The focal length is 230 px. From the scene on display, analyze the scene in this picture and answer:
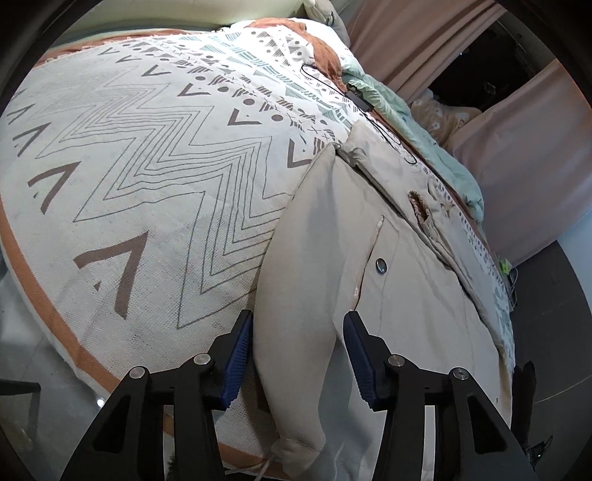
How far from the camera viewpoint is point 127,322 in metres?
0.073

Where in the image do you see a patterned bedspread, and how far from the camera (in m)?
(130, 167), 0.107 m

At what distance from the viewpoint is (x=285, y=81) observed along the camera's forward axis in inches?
15.33

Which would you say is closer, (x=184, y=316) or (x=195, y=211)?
(x=184, y=316)

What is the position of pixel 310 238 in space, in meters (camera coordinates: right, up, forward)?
(0.008, 0.011, 0.137)

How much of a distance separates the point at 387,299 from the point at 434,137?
1.579 metres

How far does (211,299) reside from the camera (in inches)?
3.99

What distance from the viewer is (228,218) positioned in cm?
13.1

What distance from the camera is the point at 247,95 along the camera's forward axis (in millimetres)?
235

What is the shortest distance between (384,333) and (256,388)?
0.102 metres

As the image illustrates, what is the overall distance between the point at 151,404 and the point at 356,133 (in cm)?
47.0

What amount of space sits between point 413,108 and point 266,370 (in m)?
1.638

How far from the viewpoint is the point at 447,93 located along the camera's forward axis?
116.8 centimetres

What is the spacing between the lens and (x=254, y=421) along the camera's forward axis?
8.5cm

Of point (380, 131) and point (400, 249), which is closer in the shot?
point (400, 249)

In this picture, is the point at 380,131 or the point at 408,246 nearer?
the point at 408,246

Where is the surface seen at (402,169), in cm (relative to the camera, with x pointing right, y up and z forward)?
(23.9, 20.0, 45.5)

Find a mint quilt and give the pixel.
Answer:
(426, 130)

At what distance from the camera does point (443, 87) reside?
1149 mm

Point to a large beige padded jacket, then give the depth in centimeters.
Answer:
[407, 296], 19.2 centimeters
